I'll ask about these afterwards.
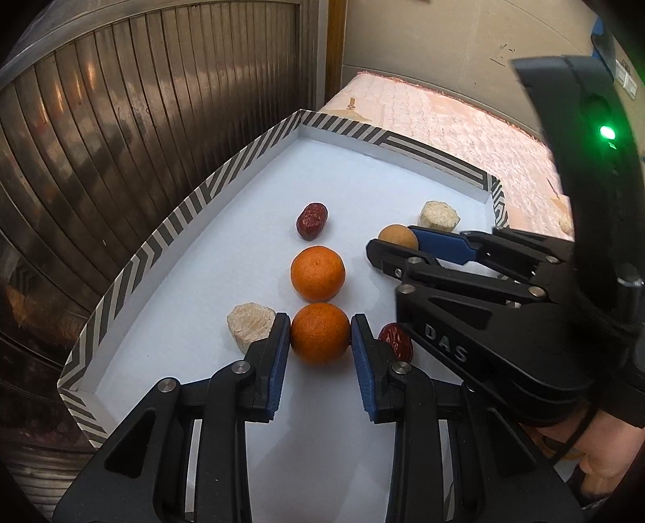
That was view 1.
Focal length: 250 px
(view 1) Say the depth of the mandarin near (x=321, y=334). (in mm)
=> about 112 mm
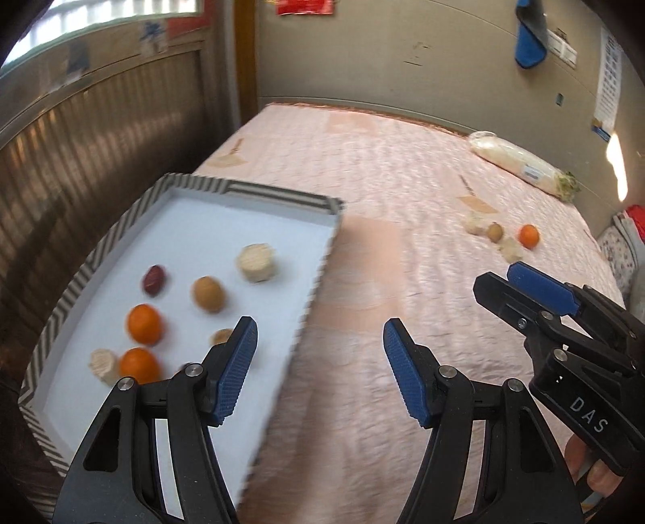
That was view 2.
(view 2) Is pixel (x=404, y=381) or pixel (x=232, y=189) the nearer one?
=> pixel (x=404, y=381)
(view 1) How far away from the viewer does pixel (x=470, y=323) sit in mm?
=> about 73 mm
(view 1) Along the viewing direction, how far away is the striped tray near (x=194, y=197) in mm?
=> about 155 mm
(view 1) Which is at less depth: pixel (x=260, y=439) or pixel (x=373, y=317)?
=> pixel (x=260, y=439)
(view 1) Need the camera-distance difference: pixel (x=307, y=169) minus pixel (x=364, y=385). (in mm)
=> about 141 mm
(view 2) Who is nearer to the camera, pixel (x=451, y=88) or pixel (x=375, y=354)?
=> pixel (x=375, y=354)
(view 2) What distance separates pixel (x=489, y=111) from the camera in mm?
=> about 545 mm
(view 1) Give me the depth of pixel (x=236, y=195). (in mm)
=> about 201 mm
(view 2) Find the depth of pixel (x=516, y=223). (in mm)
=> about 294 mm
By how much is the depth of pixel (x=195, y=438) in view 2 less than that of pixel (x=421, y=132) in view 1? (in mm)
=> 253 mm
